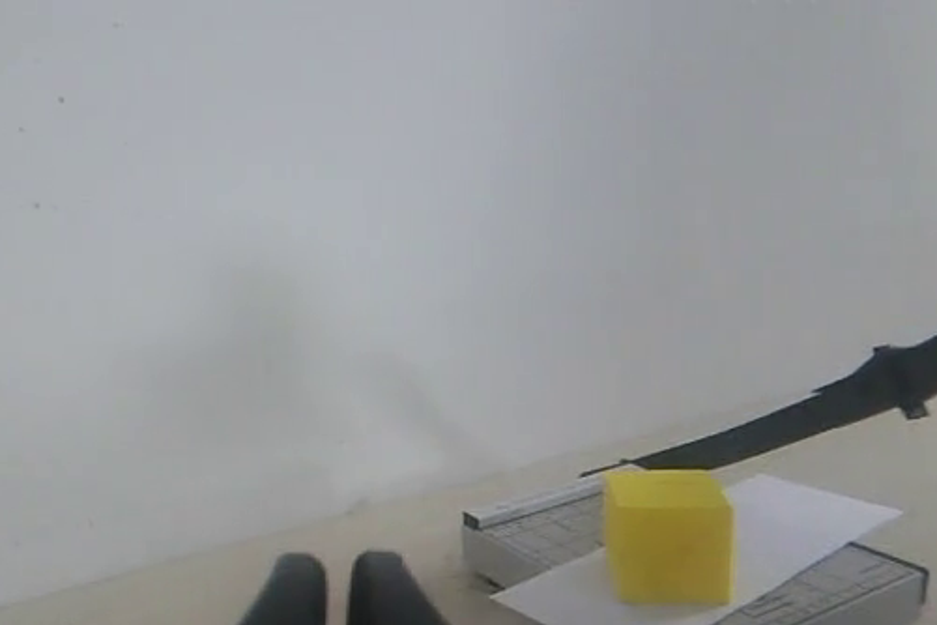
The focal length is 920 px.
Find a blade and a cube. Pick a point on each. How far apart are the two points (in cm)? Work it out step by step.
Blade: at (799, 418), depth ≈ 60.9 cm
Cube: at (668, 536), depth ≈ 52.1 cm
Offset in the image plane ≈ 13.3 cm
Depth offset = 60.9 - 52.1 = 8.8 cm
Total distance = sqrt(offset in the image plane^2 + depth offset^2) = sqrt(13.3^2 + 8.8^2) = 15.9 cm
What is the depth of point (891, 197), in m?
1.01
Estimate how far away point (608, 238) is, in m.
0.84
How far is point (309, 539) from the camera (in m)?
0.74
